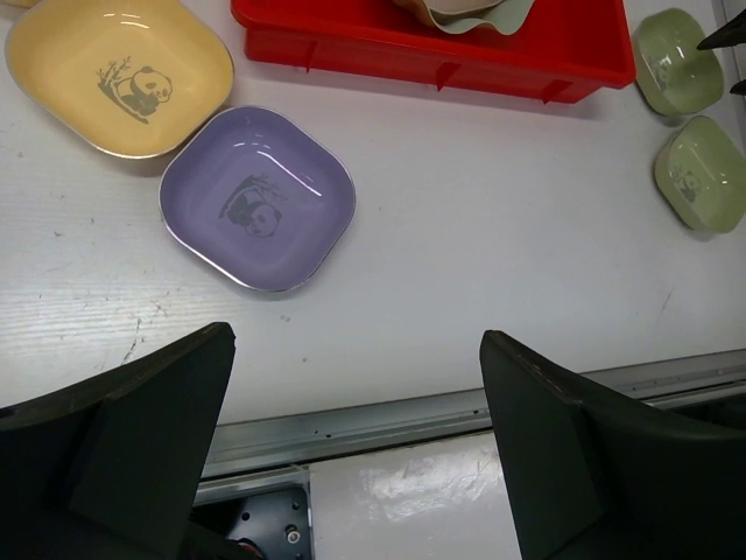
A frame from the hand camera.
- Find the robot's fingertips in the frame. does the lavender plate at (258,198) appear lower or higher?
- Higher.
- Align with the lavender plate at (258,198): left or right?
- Left.
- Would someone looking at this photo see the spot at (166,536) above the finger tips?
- No.
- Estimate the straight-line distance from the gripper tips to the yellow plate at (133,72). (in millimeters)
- 371 mm.
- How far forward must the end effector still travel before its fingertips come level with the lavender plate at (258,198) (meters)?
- 0.237 m.
